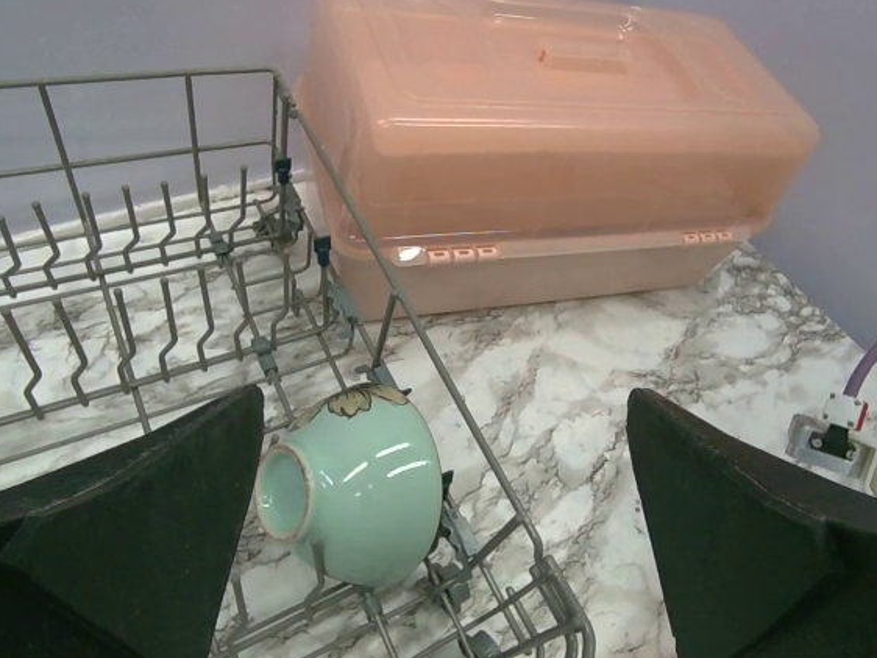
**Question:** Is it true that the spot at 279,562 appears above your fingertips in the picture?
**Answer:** No.

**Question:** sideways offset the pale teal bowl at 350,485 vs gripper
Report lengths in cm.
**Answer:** 5.6 cm to the left.

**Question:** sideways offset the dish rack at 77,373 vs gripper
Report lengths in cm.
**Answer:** 26.0 cm to the left.

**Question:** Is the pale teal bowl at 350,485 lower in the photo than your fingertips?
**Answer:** Yes.

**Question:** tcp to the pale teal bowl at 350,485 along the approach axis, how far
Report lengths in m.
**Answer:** 0.058 m.

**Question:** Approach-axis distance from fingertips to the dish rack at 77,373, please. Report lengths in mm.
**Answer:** 157 mm.

